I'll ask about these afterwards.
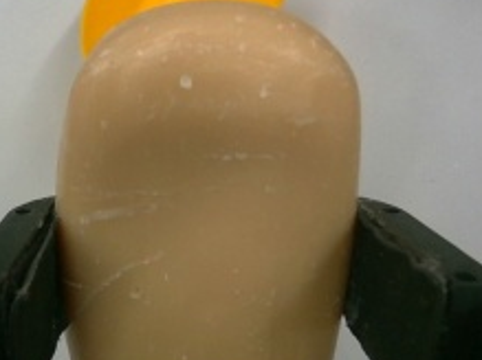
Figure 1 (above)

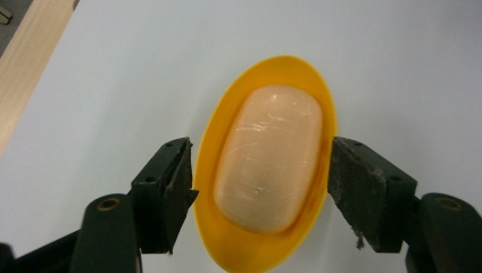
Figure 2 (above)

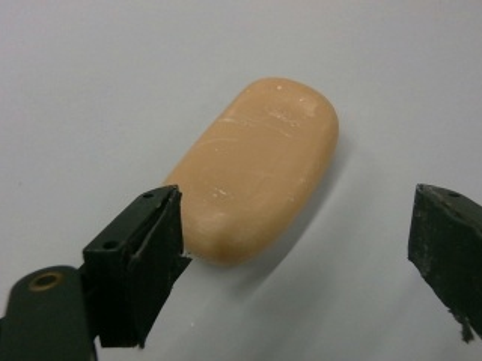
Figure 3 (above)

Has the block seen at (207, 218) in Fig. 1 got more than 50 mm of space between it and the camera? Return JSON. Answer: {"estimate": true}
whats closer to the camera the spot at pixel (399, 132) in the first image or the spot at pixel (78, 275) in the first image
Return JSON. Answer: {"estimate": "spot at pixel (78, 275) in the first image"}
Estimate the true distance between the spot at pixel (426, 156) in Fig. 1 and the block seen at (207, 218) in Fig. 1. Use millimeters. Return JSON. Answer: {"estimate_mm": 177}
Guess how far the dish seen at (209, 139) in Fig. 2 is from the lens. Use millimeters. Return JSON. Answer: {"estimate_mm": 183}
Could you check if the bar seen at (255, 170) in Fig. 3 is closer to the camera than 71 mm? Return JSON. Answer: {"estimate": false}
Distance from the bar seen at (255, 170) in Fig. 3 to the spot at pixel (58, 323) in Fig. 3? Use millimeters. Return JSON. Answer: {"estimate_mm": 89}
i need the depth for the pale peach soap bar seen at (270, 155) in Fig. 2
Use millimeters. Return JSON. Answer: {"estimate_mm": 162}
